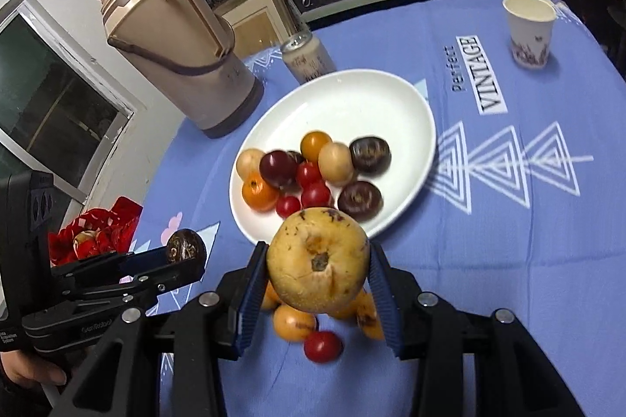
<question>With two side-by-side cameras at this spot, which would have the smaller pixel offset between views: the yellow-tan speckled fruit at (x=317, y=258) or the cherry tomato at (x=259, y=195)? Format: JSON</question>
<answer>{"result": "the cherry tomato"}</answer>
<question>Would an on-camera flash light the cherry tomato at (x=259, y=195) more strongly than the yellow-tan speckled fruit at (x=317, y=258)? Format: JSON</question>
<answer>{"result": "no"}</answer>
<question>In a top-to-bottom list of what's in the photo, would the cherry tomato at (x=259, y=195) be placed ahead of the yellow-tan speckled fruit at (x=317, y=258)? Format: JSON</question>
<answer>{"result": "yes"}</answer>
